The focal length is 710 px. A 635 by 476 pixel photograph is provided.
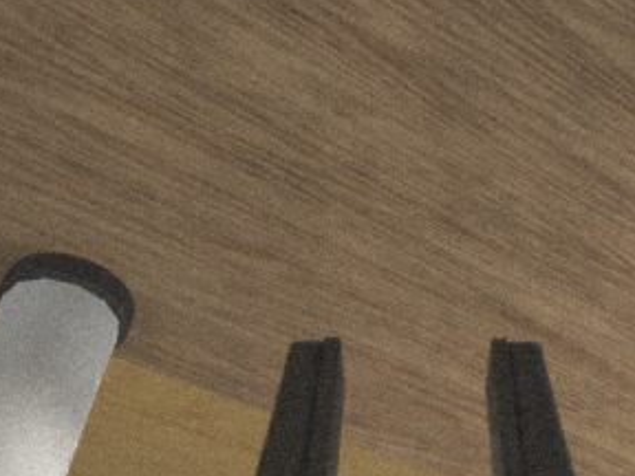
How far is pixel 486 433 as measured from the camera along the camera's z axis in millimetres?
608

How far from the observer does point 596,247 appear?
0.455m

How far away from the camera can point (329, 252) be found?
0.483 metres

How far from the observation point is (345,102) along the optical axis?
406 mm
